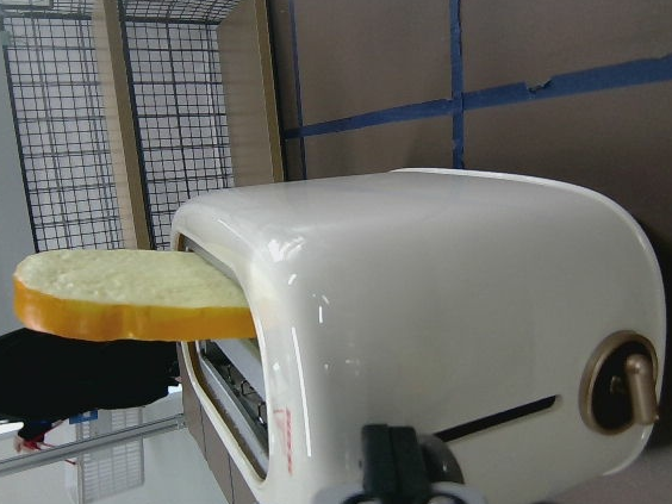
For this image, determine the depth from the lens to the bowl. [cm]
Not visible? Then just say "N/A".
N/A

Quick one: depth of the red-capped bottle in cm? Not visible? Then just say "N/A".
N/A

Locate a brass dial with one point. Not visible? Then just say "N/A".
[617, 383]

